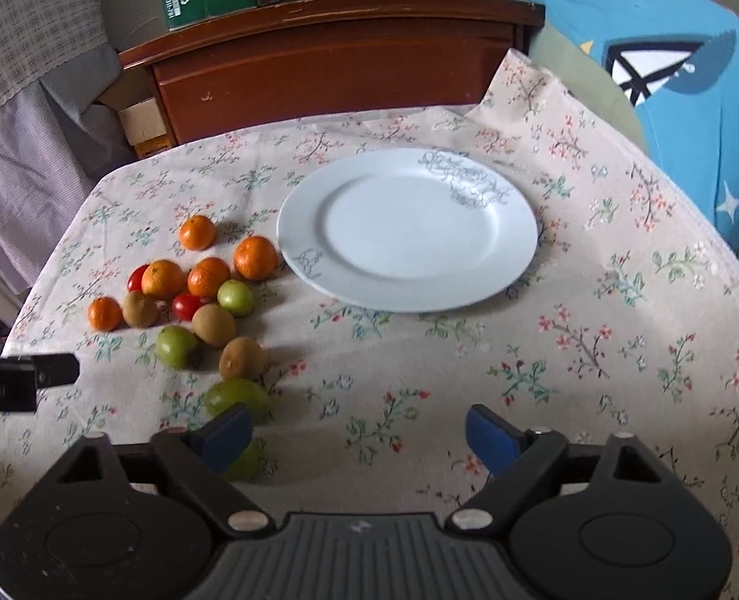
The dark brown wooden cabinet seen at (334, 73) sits 38.5 centimetres from the camera.
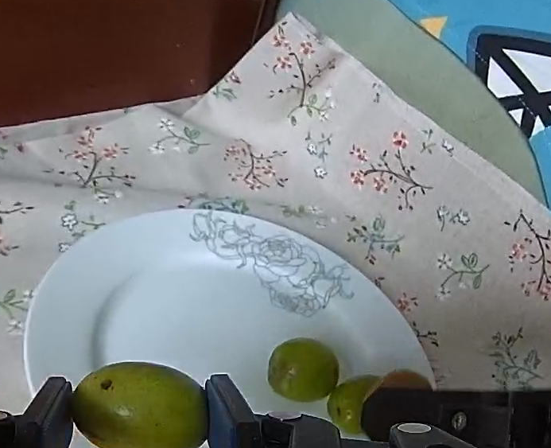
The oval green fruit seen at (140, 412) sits 13.1 centimetres from the camera.
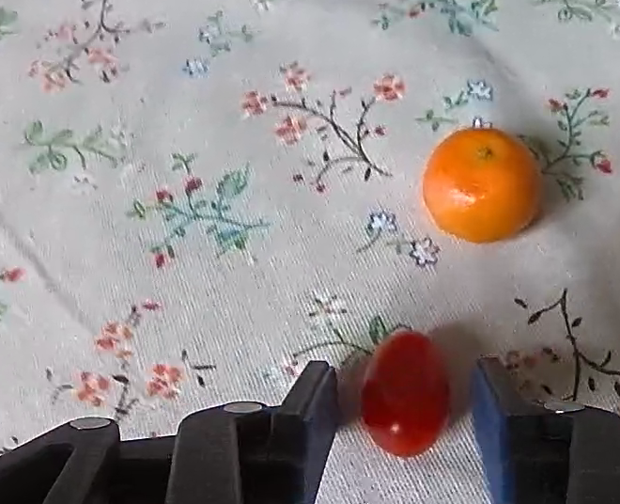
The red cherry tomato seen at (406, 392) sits 15.6 centimetres from the camera.
